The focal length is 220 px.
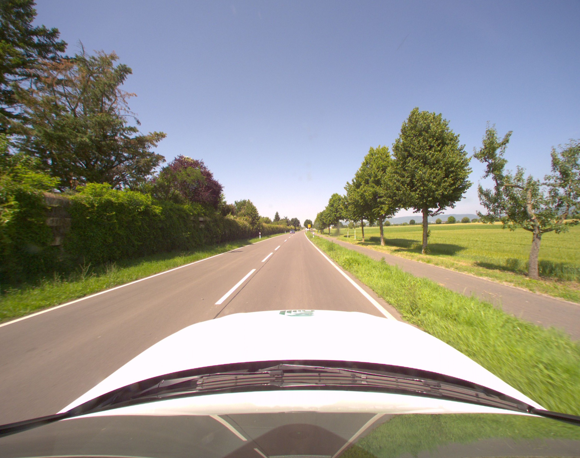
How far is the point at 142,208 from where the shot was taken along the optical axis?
33.8 feet

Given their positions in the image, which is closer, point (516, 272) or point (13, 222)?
point (13, 222)

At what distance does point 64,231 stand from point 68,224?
0.29 meters

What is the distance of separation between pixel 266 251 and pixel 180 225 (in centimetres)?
585

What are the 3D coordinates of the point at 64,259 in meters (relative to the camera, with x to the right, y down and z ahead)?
(-7.55, 1.05, 7.14)

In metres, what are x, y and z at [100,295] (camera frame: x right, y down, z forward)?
(-4.81, 1.65, 5.38)

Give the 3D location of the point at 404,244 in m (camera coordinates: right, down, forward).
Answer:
(13.34, 2.03, 26.21)

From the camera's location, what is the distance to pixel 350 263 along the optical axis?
8.22m

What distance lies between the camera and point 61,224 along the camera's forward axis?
7089 millimetres

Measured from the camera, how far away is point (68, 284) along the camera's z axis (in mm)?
5821

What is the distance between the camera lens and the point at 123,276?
22.8 ft

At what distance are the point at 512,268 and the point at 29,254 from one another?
20.6 metres

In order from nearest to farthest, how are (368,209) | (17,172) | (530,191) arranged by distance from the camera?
(17,172), (530,191), (368,209)

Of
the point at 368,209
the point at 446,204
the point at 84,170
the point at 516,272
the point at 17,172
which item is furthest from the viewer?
the point at 368,209

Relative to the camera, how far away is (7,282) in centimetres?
558

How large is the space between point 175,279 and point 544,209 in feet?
47.4

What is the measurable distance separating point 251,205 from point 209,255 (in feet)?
87.1

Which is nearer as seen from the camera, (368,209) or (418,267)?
(418,267)

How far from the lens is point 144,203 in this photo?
410 inches

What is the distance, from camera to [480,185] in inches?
446

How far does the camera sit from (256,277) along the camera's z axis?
7012mm

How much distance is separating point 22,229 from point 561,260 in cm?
2177

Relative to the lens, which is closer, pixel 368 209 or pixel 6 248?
pixel 6 248
